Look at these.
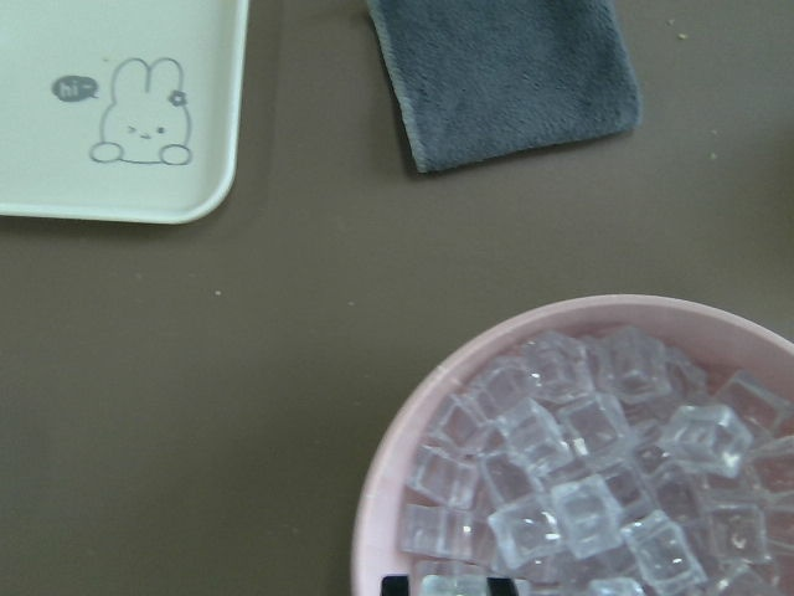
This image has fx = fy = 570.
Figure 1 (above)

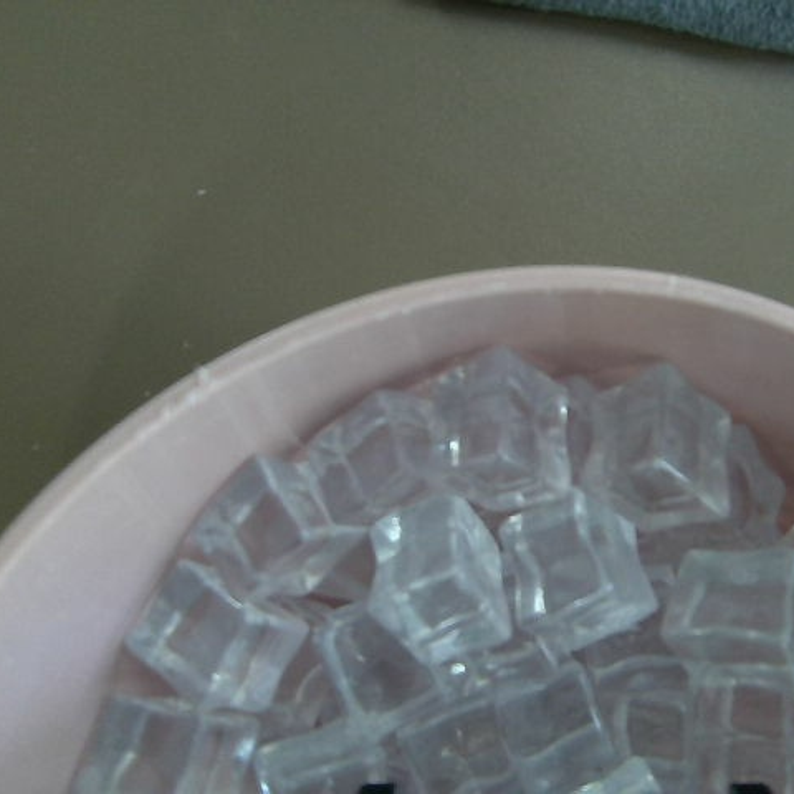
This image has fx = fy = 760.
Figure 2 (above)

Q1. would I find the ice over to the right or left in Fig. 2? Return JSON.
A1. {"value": "left"}

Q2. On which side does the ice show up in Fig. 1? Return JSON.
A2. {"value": "right"}

